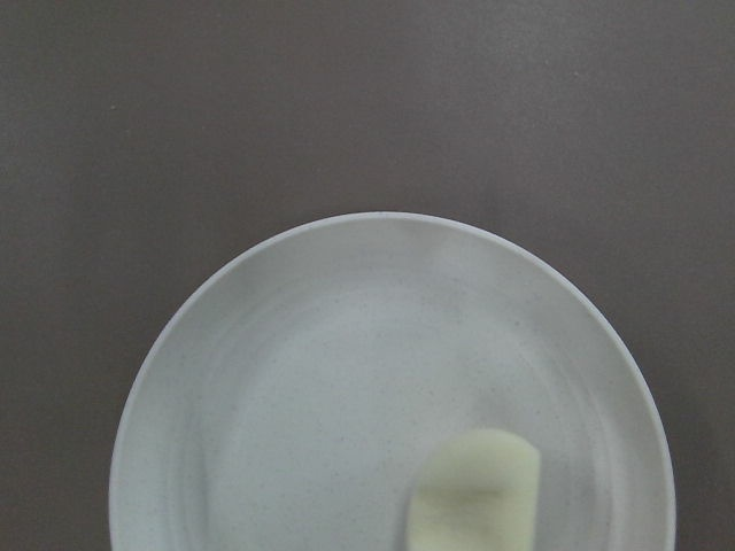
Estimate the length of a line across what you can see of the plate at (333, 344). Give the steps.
True size ≈ 18.6 cm
Edge pixels: (134, 381), (644, 381)
Size in the image = 644 - 134 = 510 px
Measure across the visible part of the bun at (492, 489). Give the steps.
True size ≈ 4.8 cm
Edge pixels: (412, 489), (539, 489)
Size in the image = 539 - 412 = 127 px
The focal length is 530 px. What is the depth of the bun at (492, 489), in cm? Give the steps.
Distance = focal length × true size / size in the image = 530 × 4.8 / 127 = 20.0 cm
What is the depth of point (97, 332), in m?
0.23
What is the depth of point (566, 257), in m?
0.23
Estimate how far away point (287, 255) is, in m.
0.21
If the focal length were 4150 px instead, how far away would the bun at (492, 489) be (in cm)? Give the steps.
Distance = focal length × true size / size in the image = 4150 × 4.8 / 127 = 156.9 cm
